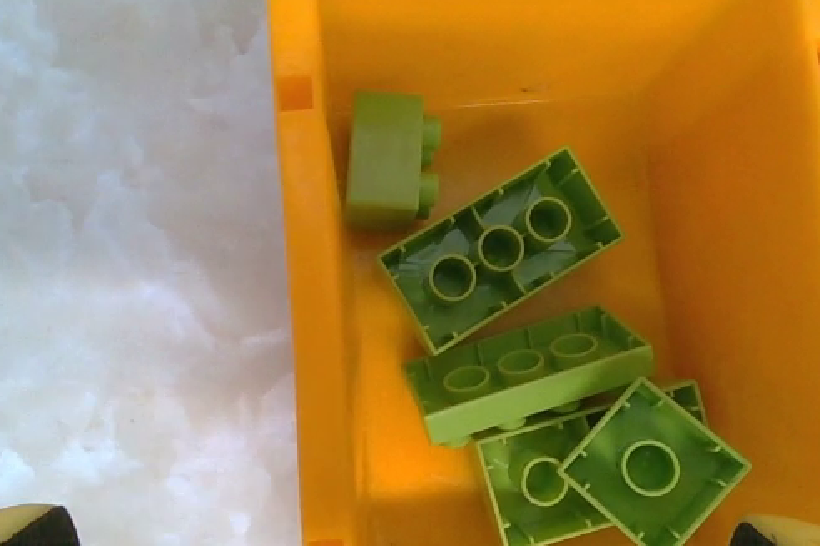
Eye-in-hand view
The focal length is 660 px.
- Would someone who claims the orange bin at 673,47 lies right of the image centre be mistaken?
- no
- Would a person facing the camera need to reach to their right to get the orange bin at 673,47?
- no
